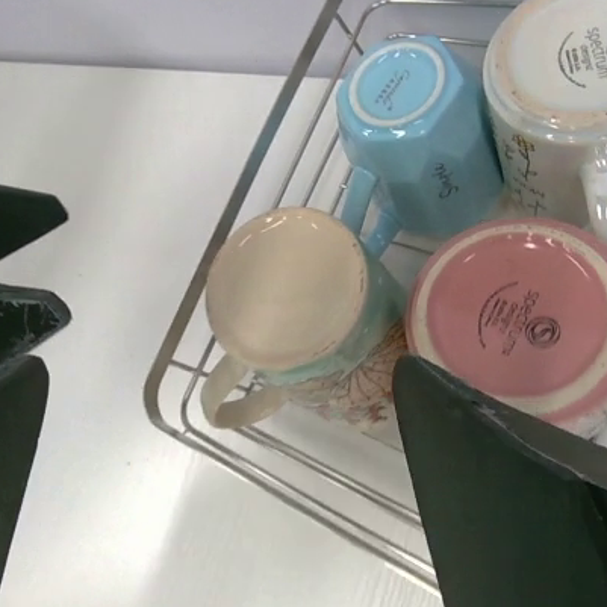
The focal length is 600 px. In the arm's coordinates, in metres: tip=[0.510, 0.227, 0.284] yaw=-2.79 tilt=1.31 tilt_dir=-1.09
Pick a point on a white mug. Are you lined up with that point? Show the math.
White mug: pixel (598, 68)
Spot straight below the gripper: (407, 467)
Gap right in the picture: about 0.120 m
Gap up in the picture: about 0.134 m
Picture right, in the arm's axes = (cos(yaw), sin(yaw)) = (cos(-2.79), sin(-2.79)) = (-0.939, -0.344)
Picture up, in the arm's axes = (-sin(yaw), cos(yaw)) = (0.344, -0.939)
Move = gap right * picture right + gap up * picture up = 0.120 * (-0.939, -0.344) + 0.134 * (0.344, -0.939) = (-0.067, -0.167) m
New position = tip + move = (0.510, 0.227) + (-0.067, -0.167) = (0.443, 0.060) m
Distance to move = sqrt((-0.067)^2 + (-0.167)^2) = 0.180 m
Lined up (within 0.02 m)? 0.180 >= 0.02, so no
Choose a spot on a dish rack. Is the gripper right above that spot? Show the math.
Dish rack: pixel (339, 476)
Spot straight below the gripper: (407, 467)
Gap right in the picture: about -0.042 m
Gap up in the picture: about -0.003 m
Picture right, in the arm's axes = (cos(yaw), sin(yaw)) = (cos(-2.79), sin(-2.79)) = (-0.939, -0.344)
Picture up, in the arm's axes = (-sin(yaw), cos(yaw)) = (0.344, -0.939)
Move = gap right * picture right + gap up * picture up = -0.042 * (-0.939, -0.344) + (-0.003) * (0.344, -0.939) = (0.038, 0.017) m
New position = tip + move = (0.510, 0.227) + (0.038, 0.017) = (0.548, 0.244) m
Distance to move = sqrt(0.038^2 + 0.017^2) = 0.042 m
Lined up (within 0.02 m)? 0.042 >= 0.02, so no
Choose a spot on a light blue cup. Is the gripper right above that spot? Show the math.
Light blue cup: pixel (417, 135)
Spot straight below the gripper: (407, 467)
Gap right in the picture: about 0.046 m
Gap up in the picture: about 0.134 m
Picture right, in the arm's axes = (cos(yaw), sin(yaw)) = (cos(-2.79), sin(-2.79)) = (-0.939, -0.344)
Picture up, in the arm's axes = (-sin(yaw), cos(yaw)) = (0.344, -0.939)
Move = gap right * picture right + gap up * picture up = 0.046 * (-0.939, -0.344) + 0.134 * (0.344, -0.939) = (0.003, -0.142) m
New position = tip + move = (0.510, 0.227) + (0.003, -0.142) = (0.513, 0.085) m
Distance to move = sqrt(0.003^2 + (-0.142)^2) = 0.142 m
Lined up (within 0.02 m)? 0.142 >= 0.02, so no
